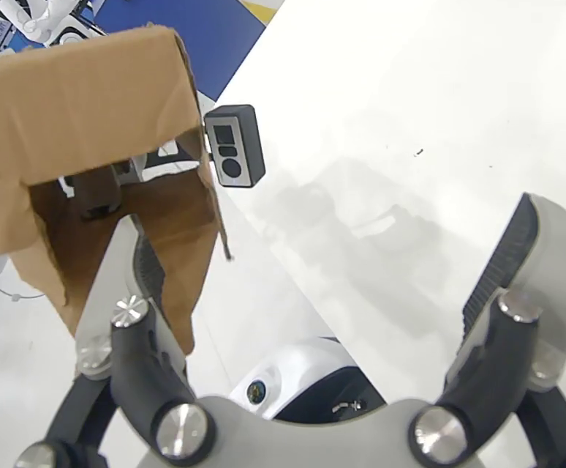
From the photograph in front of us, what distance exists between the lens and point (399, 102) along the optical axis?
407 millimetres

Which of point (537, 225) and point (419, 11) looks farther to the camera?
point (419, 11)

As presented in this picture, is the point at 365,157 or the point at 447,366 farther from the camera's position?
the point at 365,157

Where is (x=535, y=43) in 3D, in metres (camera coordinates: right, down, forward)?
(0.259, -0.192, 0.317)

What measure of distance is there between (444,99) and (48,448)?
420mm

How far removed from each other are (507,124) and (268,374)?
68.8 centimetres

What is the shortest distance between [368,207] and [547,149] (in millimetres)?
178

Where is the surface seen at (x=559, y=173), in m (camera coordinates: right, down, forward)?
(0.238, -0.051, 0.278)

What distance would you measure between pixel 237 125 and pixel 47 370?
2916mm

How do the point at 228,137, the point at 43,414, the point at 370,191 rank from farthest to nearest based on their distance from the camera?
1. the point at 43,414
2. the point at 370,191
3. the point at 228,137

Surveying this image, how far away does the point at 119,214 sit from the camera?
0.180 meters

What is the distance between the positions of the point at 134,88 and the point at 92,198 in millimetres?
83

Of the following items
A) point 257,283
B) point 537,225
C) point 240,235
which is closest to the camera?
point 537,225

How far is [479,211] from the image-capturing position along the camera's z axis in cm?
31.4

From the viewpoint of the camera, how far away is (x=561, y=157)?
0.915ft

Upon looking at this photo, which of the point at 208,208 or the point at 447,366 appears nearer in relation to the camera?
the point at 208,208

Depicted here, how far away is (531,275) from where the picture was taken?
7.8cm

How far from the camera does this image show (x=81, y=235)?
0.567 feet

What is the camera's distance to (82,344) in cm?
9.2

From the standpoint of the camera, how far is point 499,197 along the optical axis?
30.5 cm

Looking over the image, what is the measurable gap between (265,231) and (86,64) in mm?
389

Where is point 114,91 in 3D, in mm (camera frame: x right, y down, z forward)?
(-56, -48, 116)

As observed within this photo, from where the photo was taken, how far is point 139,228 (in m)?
0.117
